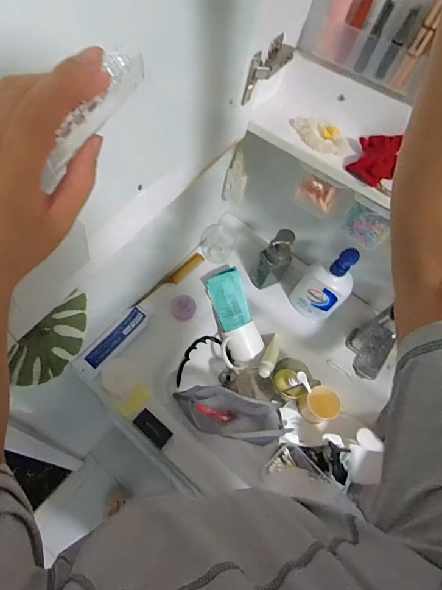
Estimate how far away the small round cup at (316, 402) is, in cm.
77.1
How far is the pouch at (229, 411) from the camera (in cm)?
72.2
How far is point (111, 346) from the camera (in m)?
0.69
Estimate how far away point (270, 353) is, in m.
0.76
